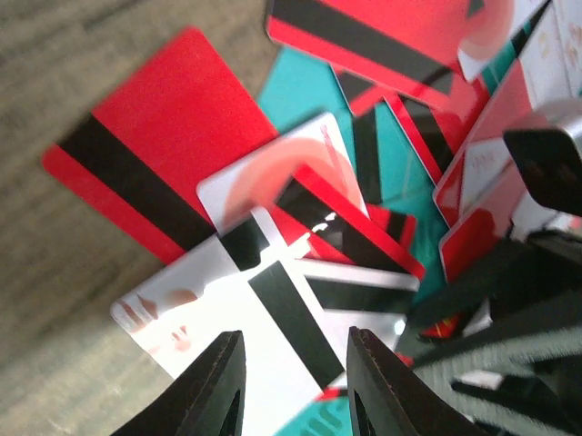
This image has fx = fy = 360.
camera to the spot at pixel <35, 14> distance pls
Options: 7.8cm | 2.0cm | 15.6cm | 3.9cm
7.8cm
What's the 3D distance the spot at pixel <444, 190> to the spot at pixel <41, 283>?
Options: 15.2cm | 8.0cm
15.2cm
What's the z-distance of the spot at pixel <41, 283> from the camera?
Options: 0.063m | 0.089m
0.089m
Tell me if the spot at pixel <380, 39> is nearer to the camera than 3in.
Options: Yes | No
No
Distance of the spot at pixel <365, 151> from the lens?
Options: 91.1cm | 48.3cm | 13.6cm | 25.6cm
13.6cm
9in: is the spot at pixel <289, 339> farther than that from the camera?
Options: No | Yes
No
